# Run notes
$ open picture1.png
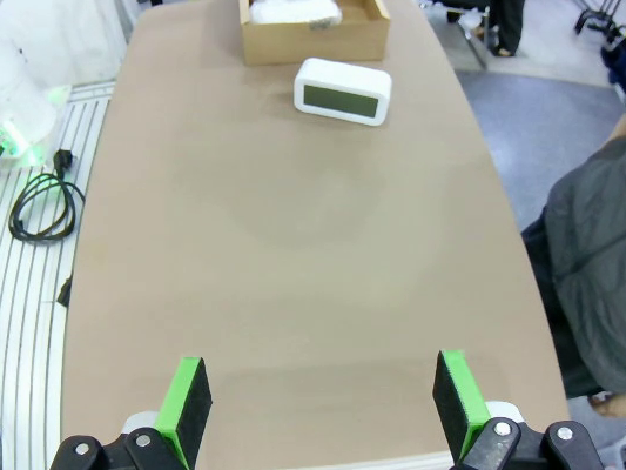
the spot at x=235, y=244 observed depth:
20 inches
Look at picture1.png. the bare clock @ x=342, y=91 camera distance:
23 inches
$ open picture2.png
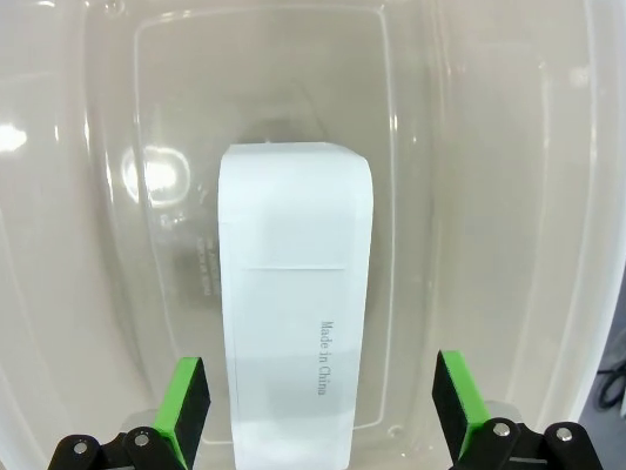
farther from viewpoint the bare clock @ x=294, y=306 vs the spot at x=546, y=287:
the spot at x=546, y=287
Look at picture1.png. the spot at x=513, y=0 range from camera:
75 inches
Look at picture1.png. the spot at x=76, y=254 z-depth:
20 inches
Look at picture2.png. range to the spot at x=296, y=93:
7 inches
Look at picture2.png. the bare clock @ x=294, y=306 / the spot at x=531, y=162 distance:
4 inches
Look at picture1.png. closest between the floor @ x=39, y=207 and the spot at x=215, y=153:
the spot at x=215, y=153
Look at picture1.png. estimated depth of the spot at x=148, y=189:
22 inches
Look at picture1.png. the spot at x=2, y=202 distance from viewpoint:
27 inches
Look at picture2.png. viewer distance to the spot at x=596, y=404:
65 inches
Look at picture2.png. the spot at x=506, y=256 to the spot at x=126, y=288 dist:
7 inches
